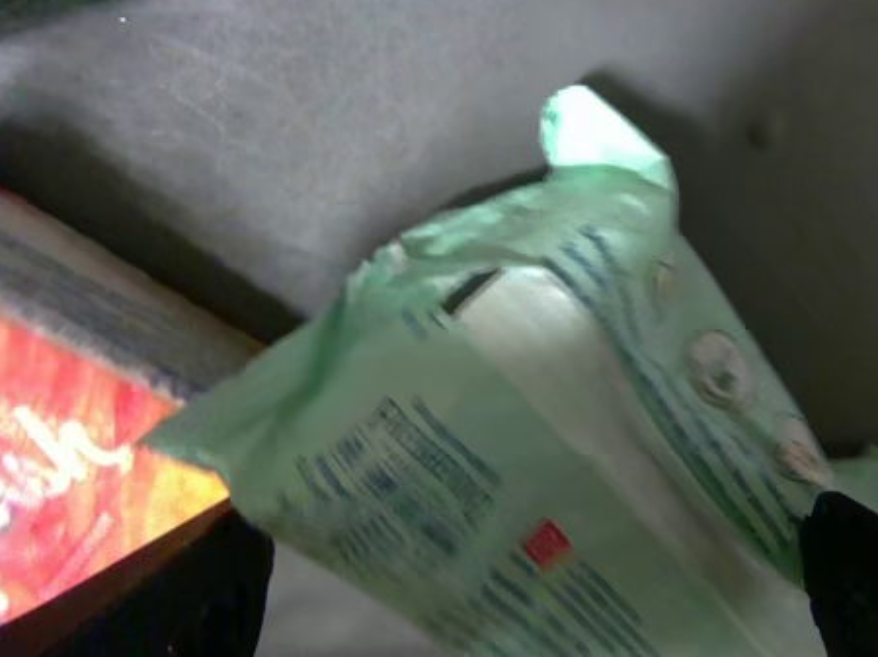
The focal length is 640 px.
Robot, how far up or down in your own frame do you need to shift to line up with the green packet at (519,441)? Answer in a sentence.
Answer:
Jog 2.4 cm up.
What's the z-distance of the green packet at (519,441) from the camera? Answer in a sentence.
Answer:
I'd estimate 7.7 cm.
